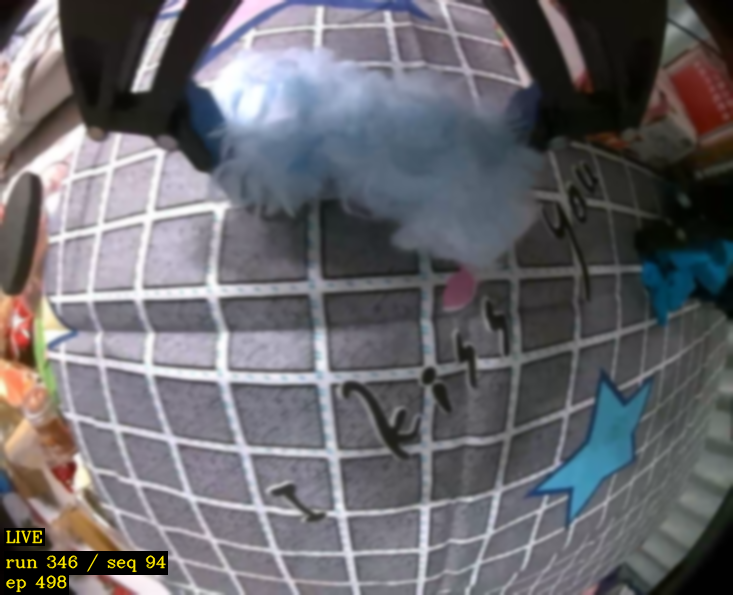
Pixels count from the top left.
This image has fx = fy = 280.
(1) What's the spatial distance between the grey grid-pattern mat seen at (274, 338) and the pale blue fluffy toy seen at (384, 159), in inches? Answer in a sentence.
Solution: The straight-line distance between the grey grid-pattern mat seen at (274, 338) and the pale blue fluffy toy seen at (384, 159) is 3.1 in.
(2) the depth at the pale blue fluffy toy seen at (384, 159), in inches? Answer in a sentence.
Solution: The camera sees the pale blue fluffy toy seen at (384, 159) at a depth of 3.8 in.
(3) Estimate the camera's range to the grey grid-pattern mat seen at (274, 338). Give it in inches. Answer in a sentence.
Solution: The grey grid-pattern mat seen at (274, 338) is at a depth of 4.0 in.
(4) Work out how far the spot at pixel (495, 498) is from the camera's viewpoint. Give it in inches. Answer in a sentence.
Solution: Looking through the camera, the spot at pixel (495, 498) is about 4.1 in away.
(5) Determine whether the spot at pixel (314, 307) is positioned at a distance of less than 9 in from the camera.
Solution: Yes
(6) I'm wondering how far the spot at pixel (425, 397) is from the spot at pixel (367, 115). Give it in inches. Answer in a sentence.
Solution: A string stretched from the spot at pixel (367, 115) to the spot at pixel (425, 397) would measure 4.3 in.
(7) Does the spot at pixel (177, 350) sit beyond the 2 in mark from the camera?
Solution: Yes
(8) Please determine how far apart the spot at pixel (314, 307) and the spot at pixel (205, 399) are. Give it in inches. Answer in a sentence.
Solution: The distance separating the spot at pixel (314, 307) and the spot at pixel (205, 399) is roughly 2.5 in.
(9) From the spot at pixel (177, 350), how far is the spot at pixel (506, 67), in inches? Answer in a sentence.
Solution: The distance from the spot at pixel (177, 350) to the spot at pixel (506, 67) is 9.2 in.
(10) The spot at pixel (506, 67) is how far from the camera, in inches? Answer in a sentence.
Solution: Relative to the camera, the spot at pixel (506, 67) sits at a depth of 4.6 in.
